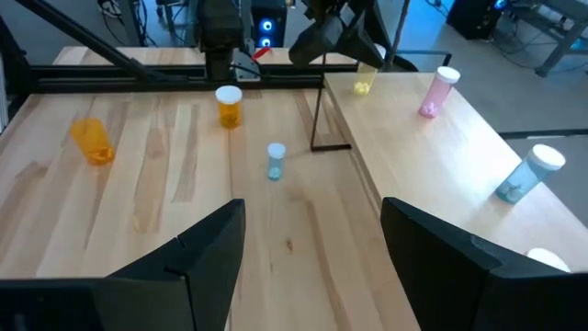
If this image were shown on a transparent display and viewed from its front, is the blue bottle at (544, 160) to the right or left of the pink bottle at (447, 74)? right
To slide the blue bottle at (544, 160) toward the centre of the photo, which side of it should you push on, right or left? right
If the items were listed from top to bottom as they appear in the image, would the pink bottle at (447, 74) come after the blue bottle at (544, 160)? no
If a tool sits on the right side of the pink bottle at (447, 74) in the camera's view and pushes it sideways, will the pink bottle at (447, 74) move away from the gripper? no
